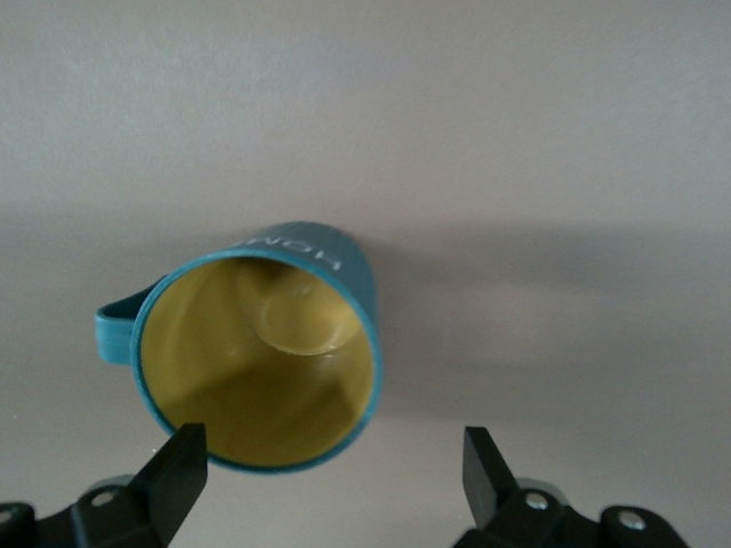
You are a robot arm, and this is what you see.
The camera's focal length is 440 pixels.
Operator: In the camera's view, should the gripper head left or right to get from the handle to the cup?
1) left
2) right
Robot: 2) right
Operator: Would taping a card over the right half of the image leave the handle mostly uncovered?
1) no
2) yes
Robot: 2) yes
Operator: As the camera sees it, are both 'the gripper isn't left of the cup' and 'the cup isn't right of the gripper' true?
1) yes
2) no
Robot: 1) yes
